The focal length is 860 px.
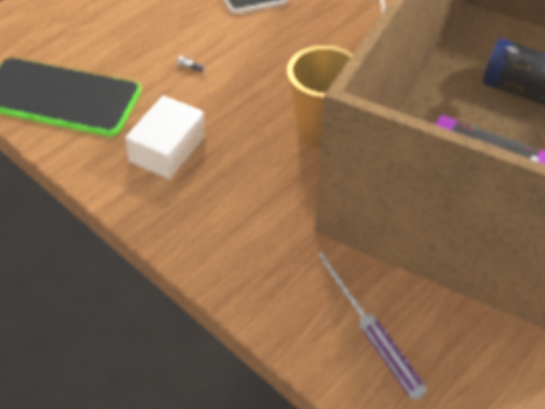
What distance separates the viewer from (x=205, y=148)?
32.89 inches

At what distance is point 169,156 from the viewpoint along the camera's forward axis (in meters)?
0.788

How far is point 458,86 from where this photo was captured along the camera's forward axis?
89.0cm

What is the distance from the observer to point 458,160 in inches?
24.58

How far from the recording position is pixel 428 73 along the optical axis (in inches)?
35.46

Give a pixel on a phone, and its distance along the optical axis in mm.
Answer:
(59,96), 868 mm

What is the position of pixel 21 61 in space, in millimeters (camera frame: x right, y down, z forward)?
(-268, -153, 900)

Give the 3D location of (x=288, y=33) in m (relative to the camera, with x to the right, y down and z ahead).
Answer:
(0.018, -0.190, 0.944)

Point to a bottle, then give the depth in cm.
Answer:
[541,77], 83.9 cm

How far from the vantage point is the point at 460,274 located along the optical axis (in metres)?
0.717

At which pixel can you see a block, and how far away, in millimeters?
[165,136], 796 millimeters

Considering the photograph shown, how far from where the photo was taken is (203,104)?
87.4cm

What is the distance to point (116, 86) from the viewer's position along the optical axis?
0.878m
